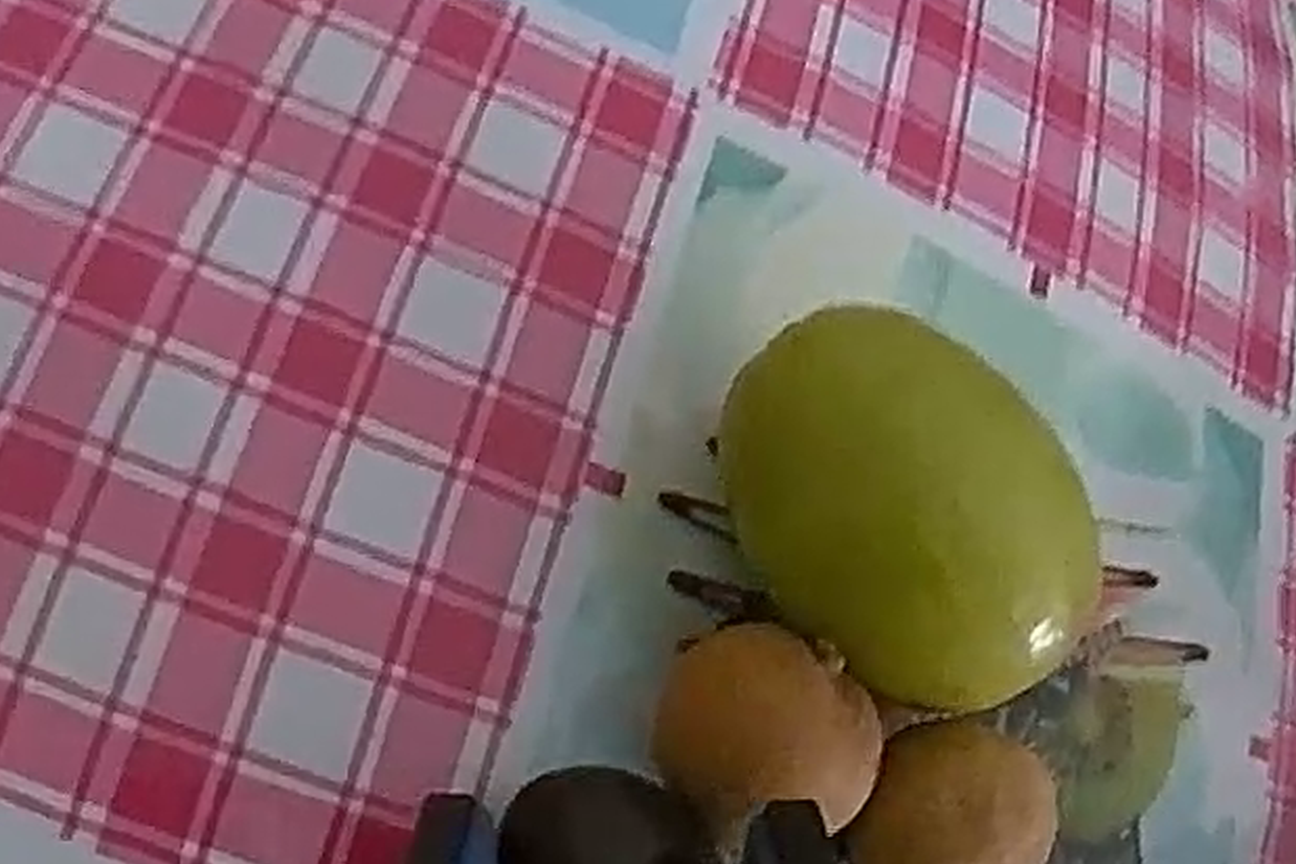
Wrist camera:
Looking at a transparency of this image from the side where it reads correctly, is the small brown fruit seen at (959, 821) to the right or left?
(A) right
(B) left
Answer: A
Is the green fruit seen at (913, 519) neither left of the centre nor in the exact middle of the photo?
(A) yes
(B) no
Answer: A
